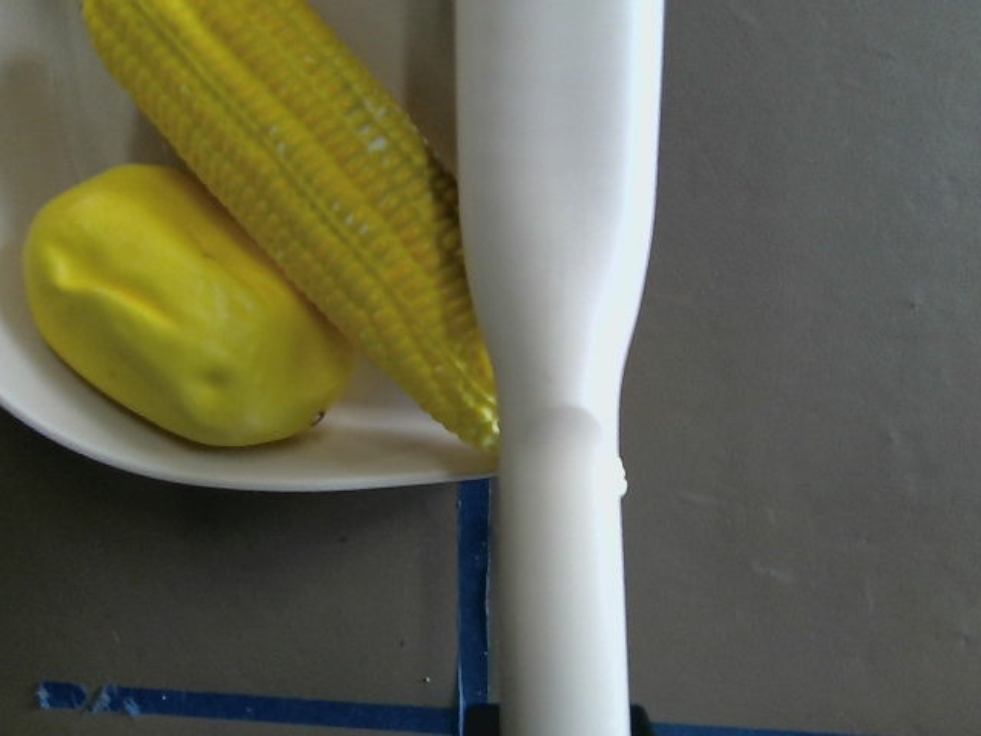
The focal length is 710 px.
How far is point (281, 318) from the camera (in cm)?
17.6
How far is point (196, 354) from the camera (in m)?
0.17
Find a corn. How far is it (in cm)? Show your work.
Location: (267, 106)
Edges: (263, 249), (408, 118)
Apparent size = √((408 − 263)² + (249 − 118)²) = 195 px
Actual size ≈ 4.6 cm
Distance from the camera = focal length × actual size / apparent size = 710 × 4.6 / 195 = 16.7 cm
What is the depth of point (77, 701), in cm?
25.5
